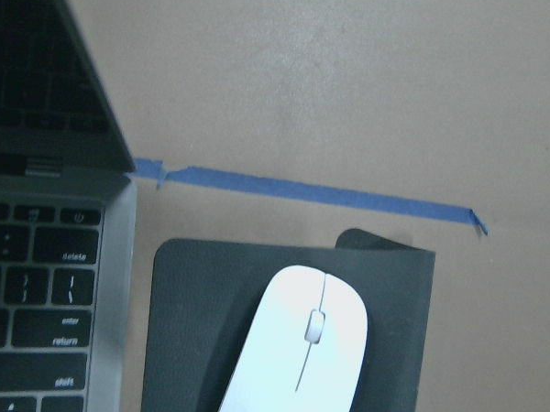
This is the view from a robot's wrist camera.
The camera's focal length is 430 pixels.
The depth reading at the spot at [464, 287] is 25 centimeters.
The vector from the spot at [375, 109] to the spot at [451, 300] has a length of 12 centimeters.
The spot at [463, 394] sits 24 centimeters from the camera.
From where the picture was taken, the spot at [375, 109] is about 25 centimeters away.
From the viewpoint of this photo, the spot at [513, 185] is 26 centimeters away.
